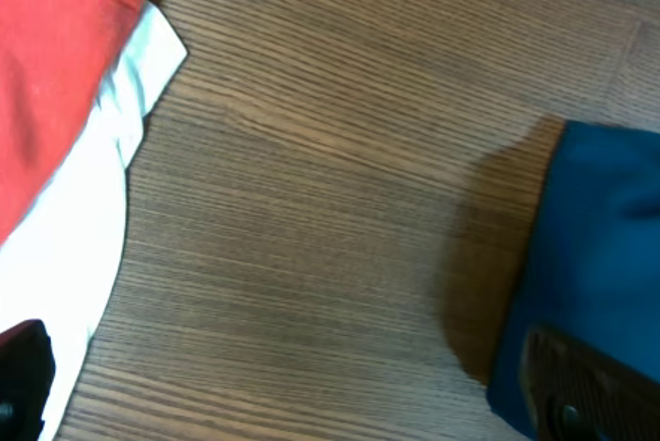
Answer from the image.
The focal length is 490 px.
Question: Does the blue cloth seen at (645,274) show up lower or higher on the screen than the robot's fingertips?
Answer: higher

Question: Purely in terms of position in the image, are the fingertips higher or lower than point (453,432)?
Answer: higher

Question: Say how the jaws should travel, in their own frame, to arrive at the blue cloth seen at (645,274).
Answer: right by 16.6 cm, then down by 6.8 cm, then forward by 11.0 cm

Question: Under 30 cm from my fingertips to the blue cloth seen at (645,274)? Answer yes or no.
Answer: yes

